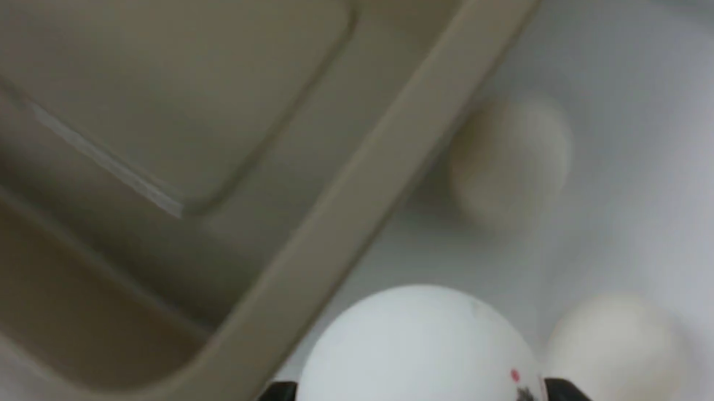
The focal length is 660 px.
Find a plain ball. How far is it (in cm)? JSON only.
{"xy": [510, 153], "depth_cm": 23.9}
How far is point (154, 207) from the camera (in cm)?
22.2
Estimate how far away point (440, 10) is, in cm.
23.5
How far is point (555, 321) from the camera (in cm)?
23.5
